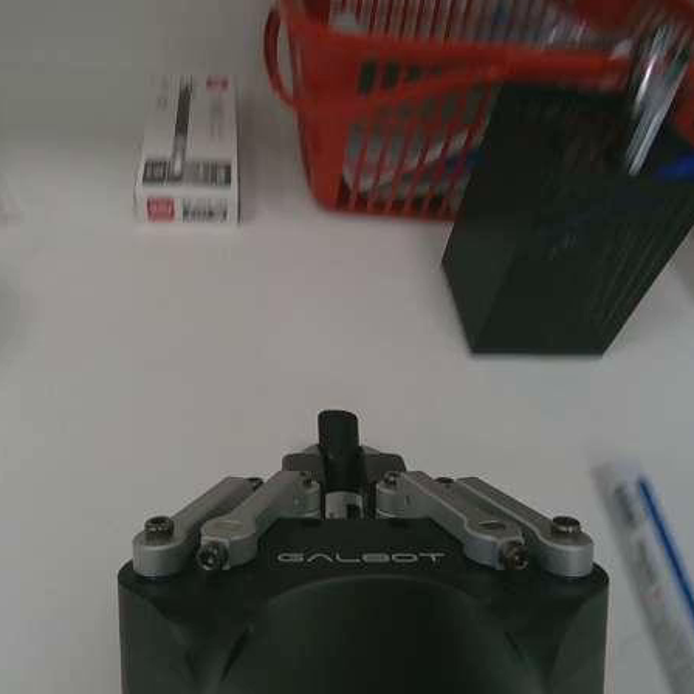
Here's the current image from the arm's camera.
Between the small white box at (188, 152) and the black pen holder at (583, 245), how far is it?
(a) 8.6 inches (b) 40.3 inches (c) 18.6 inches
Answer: (a)
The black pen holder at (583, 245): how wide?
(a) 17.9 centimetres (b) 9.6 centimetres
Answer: (b)
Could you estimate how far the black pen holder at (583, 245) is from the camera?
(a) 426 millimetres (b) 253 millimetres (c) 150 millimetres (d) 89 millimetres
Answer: (b)
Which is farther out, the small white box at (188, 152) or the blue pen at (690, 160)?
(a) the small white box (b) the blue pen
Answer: (a)
